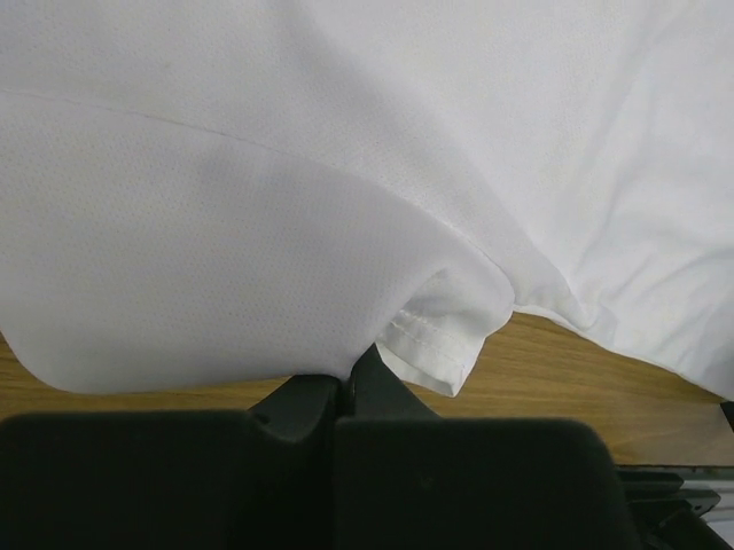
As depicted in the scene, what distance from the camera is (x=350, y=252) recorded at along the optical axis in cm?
12.1

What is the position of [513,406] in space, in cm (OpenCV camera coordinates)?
(7.8, 6.9, 24.5)

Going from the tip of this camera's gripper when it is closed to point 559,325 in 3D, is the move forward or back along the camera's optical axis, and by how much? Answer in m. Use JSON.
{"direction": "forward", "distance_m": 0.078}

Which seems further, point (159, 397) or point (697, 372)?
point (697, 372)

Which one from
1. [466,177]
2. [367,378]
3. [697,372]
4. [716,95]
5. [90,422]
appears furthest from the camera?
[697,372]

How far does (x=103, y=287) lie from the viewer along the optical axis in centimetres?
10.8

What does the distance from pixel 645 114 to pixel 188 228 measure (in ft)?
0.593

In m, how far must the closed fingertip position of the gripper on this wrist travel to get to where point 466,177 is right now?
0.066

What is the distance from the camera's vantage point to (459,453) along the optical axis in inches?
1.27

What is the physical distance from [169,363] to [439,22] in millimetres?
122

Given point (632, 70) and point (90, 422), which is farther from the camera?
point (632, 70)

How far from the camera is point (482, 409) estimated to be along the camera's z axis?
235mm

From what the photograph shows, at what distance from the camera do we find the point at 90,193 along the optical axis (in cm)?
10.4

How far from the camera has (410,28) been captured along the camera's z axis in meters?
0.127

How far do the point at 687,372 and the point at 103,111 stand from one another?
35.2cm

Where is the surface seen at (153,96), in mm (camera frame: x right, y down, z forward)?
(-52, -44, 107)

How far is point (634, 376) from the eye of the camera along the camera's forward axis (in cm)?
28.5

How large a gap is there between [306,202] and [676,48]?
16.1 cm

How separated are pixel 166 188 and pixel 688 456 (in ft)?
1.551

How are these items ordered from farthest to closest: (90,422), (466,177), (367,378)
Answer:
(466,177)
(367,378)
(90,422)

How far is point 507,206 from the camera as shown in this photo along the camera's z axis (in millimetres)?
167

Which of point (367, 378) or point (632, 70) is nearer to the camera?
point (367, 378)

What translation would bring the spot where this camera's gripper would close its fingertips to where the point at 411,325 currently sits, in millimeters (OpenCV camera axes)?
(20, -3, 4)

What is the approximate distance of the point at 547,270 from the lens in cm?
18.6

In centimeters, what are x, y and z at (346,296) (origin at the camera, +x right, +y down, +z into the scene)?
(-0.6, 0.4, 12.0)

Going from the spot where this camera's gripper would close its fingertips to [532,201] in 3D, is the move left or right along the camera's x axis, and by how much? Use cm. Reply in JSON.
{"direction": "right", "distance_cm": 7.0}

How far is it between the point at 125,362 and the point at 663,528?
0.480 m
